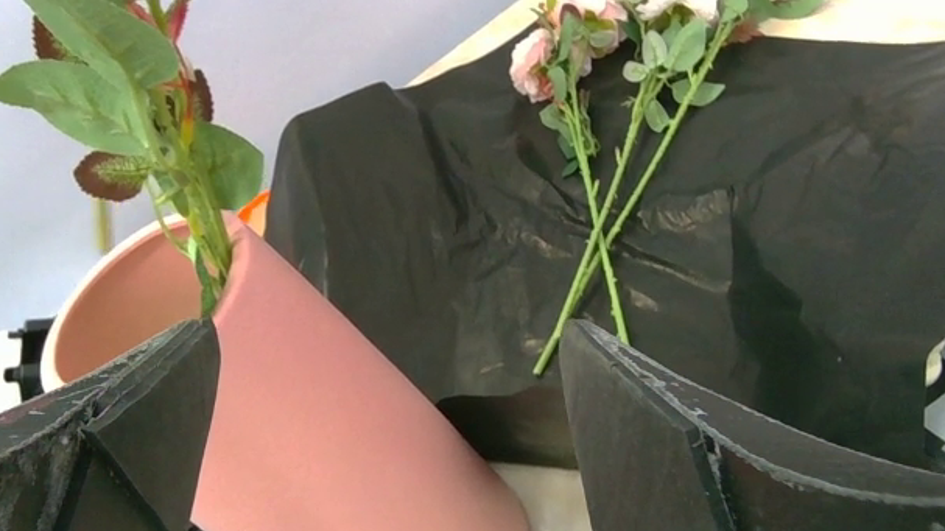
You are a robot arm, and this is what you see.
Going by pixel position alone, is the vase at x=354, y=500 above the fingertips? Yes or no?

no

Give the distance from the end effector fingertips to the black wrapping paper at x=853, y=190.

14.9 inches

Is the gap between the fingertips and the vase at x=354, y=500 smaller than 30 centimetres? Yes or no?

yes

